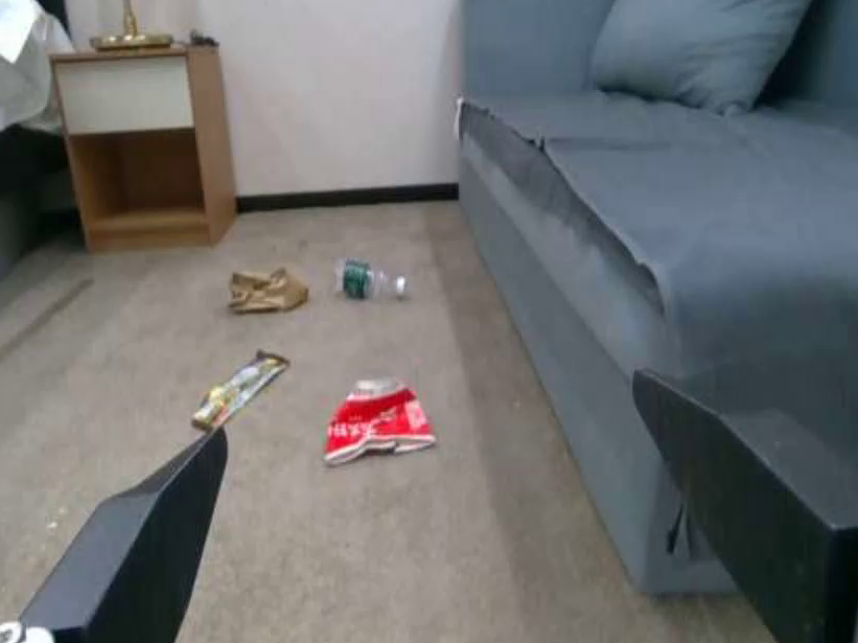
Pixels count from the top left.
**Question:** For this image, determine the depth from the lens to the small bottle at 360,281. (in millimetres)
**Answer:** 1182 mm

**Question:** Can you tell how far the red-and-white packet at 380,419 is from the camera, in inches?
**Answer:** 30.6 in

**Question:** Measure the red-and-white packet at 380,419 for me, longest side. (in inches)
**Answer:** 5.7 in

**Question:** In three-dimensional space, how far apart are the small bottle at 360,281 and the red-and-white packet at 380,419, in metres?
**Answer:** 0.447 m

